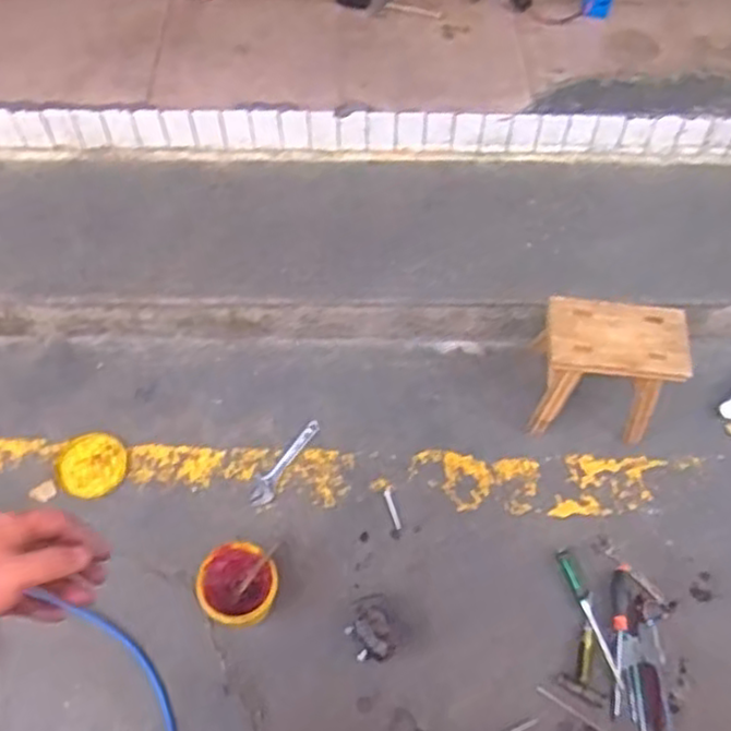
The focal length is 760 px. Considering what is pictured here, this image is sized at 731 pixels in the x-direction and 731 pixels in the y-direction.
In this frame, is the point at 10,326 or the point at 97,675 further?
the point at 10,326

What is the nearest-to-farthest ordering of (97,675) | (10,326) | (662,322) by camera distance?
(97,675) → (662,322) → (10,326)

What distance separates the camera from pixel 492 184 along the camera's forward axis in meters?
1.568

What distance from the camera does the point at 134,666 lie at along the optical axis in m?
1.181

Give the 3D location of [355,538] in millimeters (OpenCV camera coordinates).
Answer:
(-18, 298, 1318)

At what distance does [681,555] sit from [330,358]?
0.735 metres

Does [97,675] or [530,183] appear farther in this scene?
[530,183]

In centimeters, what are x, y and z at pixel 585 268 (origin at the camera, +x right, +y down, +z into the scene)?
(43.2, -19.0, 150.2)

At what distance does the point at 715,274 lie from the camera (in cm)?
149.5

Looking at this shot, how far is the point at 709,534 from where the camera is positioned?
4.433ft

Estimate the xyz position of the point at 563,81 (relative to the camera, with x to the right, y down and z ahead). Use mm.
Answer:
(409, -587, 1578)

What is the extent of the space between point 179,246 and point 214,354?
0.219 m

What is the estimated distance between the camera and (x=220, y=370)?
148.4 centimetres

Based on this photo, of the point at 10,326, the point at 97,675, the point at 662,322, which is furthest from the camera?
the point at 10,326

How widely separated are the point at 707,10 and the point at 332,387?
1.366 metres

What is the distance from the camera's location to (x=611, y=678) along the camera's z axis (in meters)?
1.226

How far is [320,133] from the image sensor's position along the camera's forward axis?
157.3 cm

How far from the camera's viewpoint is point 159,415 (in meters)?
1.428

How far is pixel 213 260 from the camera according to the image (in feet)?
4.733

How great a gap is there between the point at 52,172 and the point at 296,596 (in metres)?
1.003

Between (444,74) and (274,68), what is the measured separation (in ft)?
1.152

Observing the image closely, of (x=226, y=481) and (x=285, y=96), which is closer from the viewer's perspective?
(x=226, y=481)

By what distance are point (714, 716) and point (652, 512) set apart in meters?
0.335
